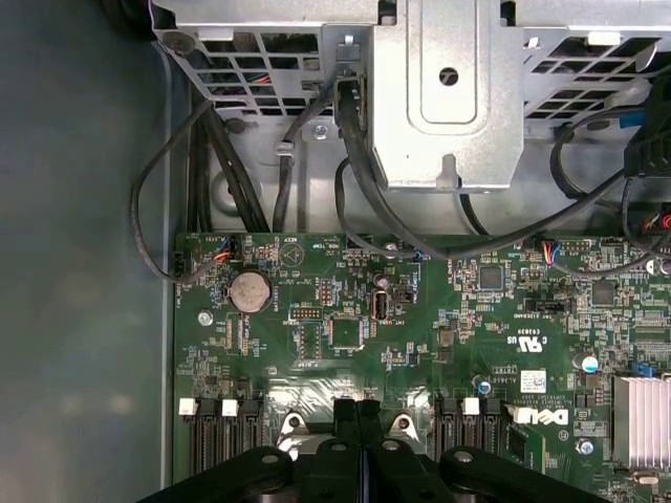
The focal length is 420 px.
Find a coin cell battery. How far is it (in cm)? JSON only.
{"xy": [250, 292], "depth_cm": 20.7}
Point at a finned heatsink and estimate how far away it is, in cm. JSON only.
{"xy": [642, 420], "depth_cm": 20.0}
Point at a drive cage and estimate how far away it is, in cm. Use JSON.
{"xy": [451, 94], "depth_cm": 13.2}
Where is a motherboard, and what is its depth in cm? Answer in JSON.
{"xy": [419, 335], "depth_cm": 21.2}
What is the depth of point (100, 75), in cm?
14.5
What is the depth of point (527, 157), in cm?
22.7
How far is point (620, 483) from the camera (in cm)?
21.0
